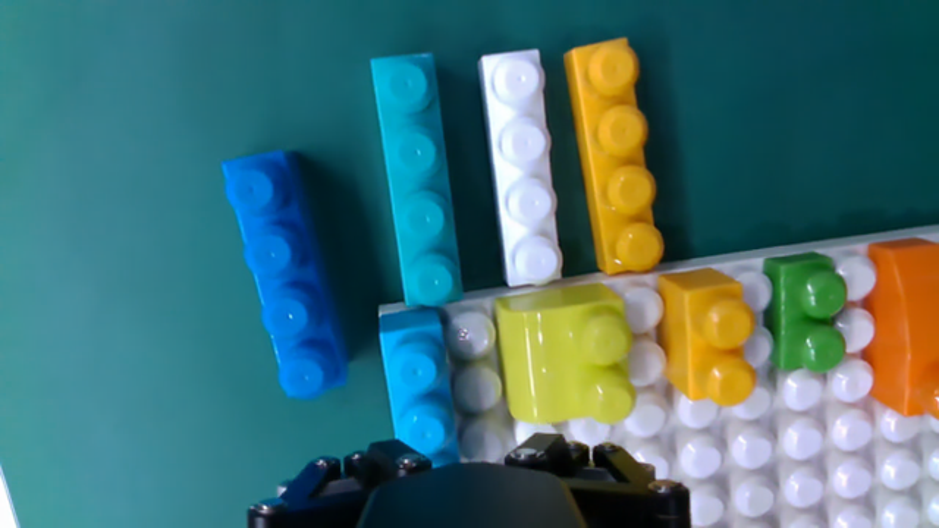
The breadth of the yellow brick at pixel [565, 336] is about 68 mm.
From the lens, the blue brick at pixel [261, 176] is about 307 mm away.
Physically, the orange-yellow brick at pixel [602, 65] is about 121 mm in length.
